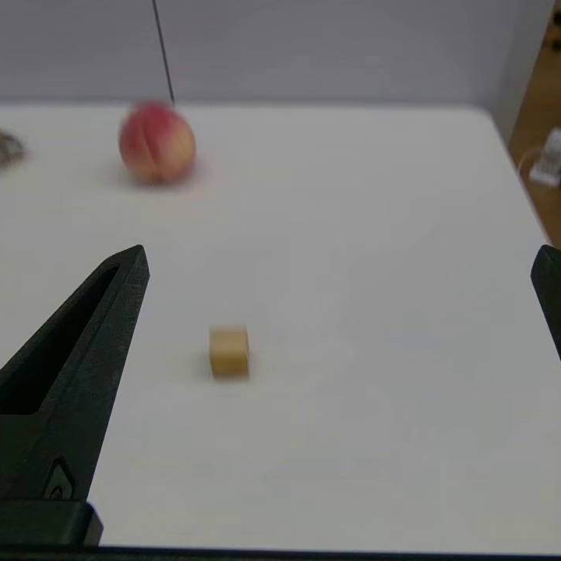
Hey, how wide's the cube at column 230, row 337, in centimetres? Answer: The estimated width of the cube at column 230, row 337 is 2.7 cm.
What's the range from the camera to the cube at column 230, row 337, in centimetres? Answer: The camera sees the cube at column 230, row 337 at a depth of 36.1 cm.
